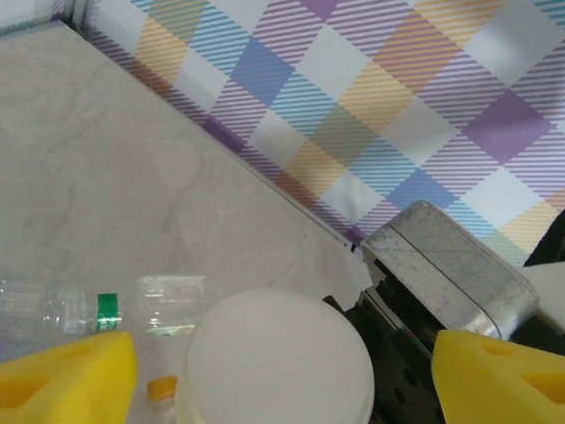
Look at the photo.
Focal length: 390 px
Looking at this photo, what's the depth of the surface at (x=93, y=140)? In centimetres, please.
Somewhere near 55.0 cm.
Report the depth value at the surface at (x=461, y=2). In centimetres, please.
The surface at (x=461, y=2) sits about 50.5 cm away.
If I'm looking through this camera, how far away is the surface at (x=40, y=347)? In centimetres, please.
36.1 cm from the camera.
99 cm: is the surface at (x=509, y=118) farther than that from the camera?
no
